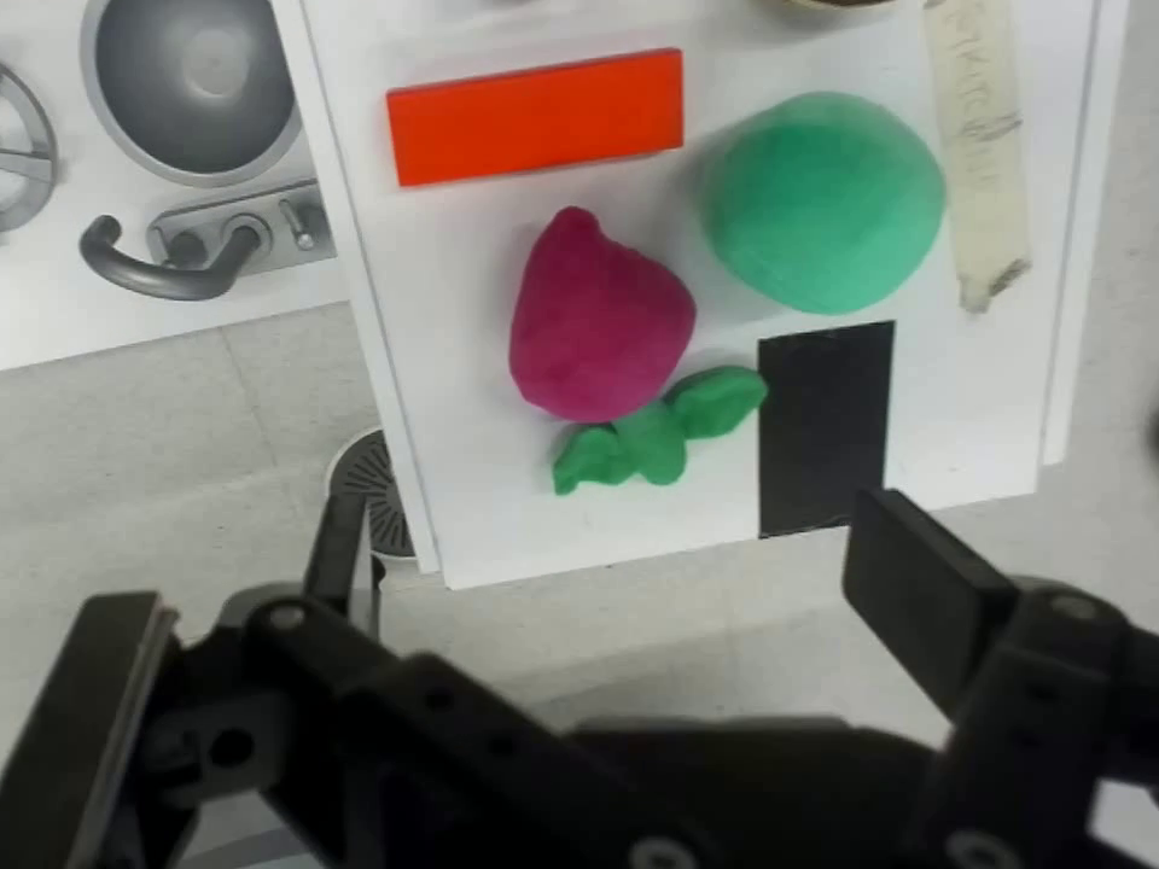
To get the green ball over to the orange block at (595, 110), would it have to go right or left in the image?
Left.
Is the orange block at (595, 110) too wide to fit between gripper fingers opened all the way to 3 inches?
Nope.
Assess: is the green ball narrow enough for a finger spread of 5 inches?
Yep.
